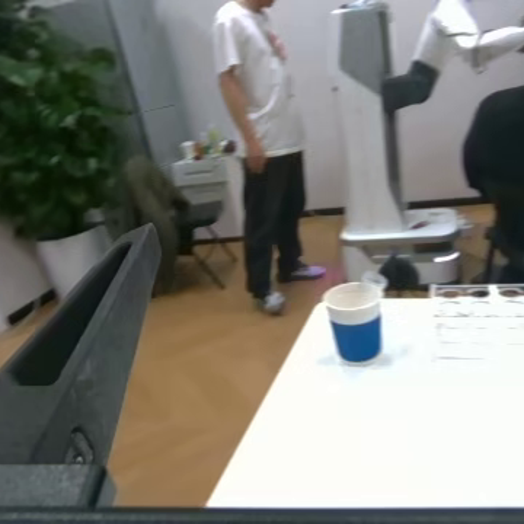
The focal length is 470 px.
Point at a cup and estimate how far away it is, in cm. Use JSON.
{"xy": [354, 299], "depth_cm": 63.1}
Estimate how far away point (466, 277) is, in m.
2.36
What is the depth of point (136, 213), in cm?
256.3
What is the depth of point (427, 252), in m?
2.25
